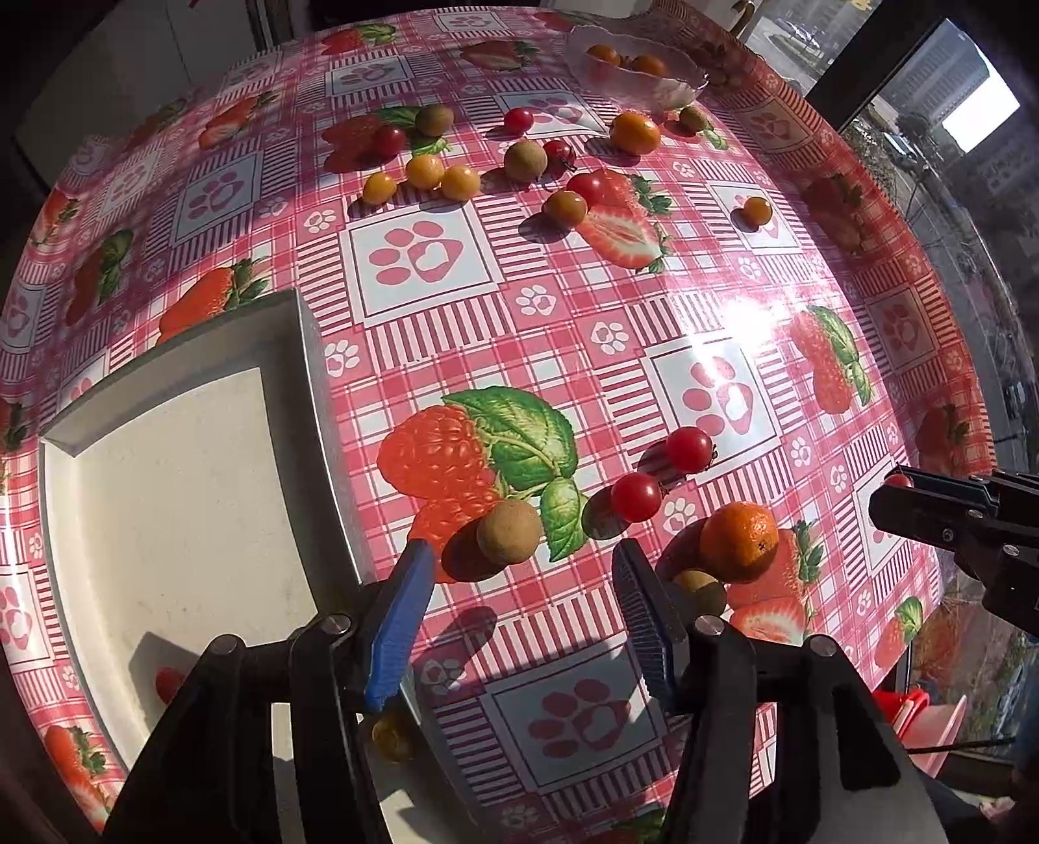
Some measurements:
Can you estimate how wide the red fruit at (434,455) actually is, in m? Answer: 0.045
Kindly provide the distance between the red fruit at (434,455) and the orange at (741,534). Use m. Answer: 0.139
